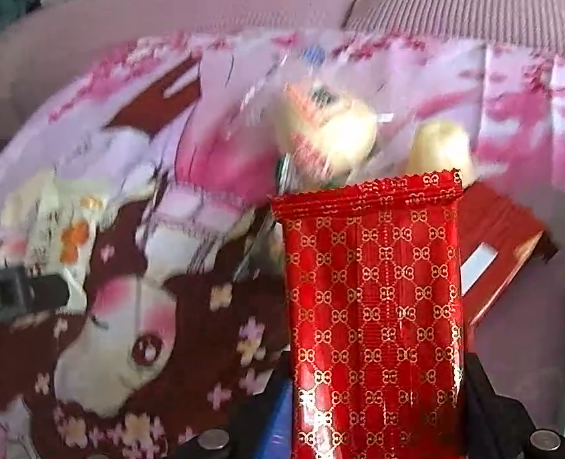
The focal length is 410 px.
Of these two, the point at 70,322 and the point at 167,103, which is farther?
the point at 167,103

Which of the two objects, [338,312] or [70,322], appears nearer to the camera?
[338,312]

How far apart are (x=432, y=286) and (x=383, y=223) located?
2.0 cm

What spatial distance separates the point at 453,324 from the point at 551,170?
0.498 feet

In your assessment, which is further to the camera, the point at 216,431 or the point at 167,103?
the point at 167,103

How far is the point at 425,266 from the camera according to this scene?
0.097 m

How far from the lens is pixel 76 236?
0.232 meters

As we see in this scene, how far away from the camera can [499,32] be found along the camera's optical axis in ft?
0.972

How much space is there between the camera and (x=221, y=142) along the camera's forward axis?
0.263m

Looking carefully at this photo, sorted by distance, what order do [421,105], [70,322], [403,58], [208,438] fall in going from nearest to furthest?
[208,438], [70,322], [421,105], [403,58]

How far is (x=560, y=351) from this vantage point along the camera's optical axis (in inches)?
5.27

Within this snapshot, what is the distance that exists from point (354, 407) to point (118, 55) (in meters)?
0.475

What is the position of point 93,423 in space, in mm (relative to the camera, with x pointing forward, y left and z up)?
(176, 100, -93)

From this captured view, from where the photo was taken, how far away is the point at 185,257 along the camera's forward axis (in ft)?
0.718

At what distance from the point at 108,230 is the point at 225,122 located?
4.14 inches

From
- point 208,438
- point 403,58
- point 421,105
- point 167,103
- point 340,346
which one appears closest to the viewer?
point 208,438

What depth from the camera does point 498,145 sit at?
208 millimetres

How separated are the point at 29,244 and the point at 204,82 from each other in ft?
0.599

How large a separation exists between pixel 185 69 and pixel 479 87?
0.812 feet

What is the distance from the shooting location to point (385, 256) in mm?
101

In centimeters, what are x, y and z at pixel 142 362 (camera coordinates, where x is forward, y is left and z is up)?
(18.9, 7.2, -6.3)

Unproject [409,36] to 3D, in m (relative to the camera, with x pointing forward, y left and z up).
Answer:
(0.307, -0.099, 0.165)

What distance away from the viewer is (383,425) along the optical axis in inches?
3.64
